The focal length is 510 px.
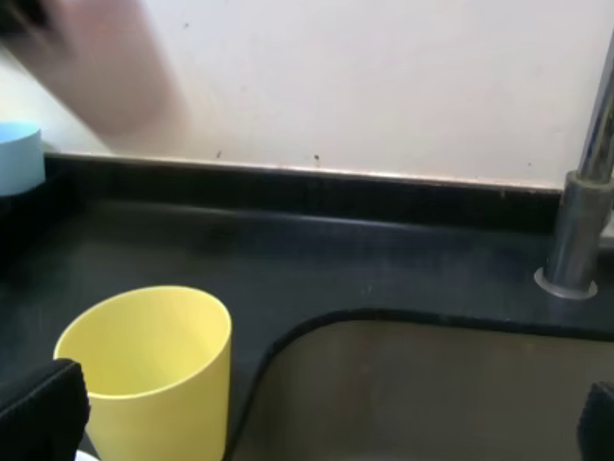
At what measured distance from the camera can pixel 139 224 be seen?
0.495 m

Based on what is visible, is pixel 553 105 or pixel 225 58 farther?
pixel 225 58

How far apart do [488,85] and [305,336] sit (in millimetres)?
261

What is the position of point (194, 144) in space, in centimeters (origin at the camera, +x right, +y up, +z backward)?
(-10.9, 8.4, -50.2)

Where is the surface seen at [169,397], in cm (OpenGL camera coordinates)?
(-5.5, -6.7, -21.0)

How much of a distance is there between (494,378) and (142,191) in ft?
1.216

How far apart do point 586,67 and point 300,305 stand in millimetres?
303

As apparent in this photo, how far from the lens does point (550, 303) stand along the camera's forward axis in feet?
1.216

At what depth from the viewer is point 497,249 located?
0.439 m

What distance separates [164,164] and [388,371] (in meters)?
0.302

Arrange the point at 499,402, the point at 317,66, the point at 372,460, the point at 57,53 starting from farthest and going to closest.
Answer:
the point at 57,53 > the point at 317,66 > the point at 499,402 > the point at 372,460

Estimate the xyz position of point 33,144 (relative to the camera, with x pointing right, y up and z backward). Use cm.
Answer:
(-25.1, 7.9, -48.0)

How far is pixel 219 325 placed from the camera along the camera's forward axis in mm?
250

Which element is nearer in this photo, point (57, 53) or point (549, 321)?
point (549, 321)

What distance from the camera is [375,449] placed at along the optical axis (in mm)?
283

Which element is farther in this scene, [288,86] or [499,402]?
[288,86]

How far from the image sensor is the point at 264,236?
1.537ft

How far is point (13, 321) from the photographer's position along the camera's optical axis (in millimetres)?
373

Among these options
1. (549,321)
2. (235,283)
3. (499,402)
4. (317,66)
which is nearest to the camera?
(499,402)

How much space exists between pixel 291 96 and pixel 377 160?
98 mm

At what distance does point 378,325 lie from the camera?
0.364 metres

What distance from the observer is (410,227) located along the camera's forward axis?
47.6 cm

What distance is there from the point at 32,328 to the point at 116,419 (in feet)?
0.632
